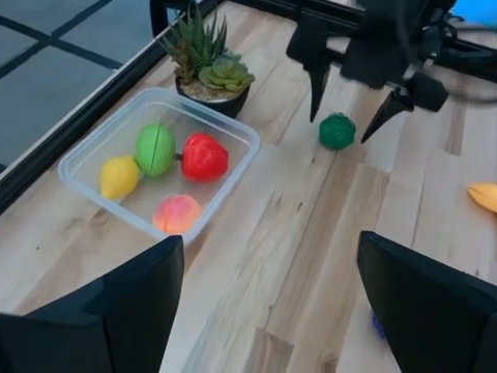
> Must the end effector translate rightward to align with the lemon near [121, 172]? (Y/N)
N.
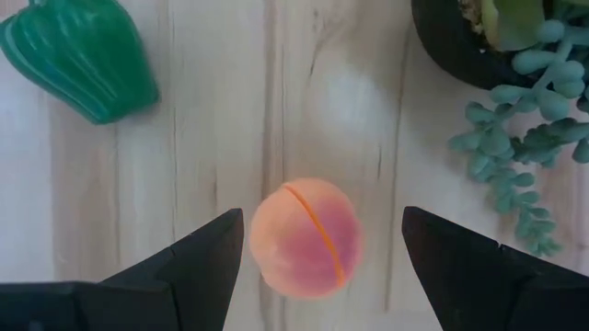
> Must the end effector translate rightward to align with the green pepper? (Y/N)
N.
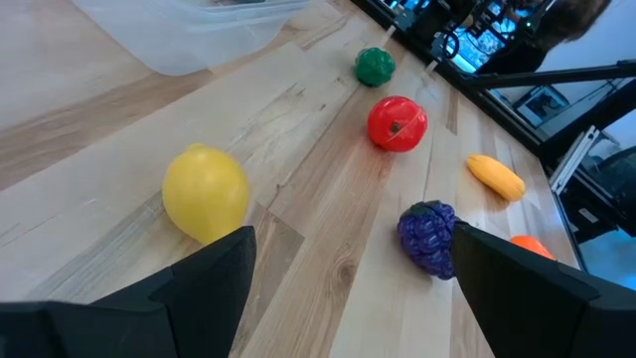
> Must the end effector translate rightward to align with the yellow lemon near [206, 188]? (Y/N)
N.
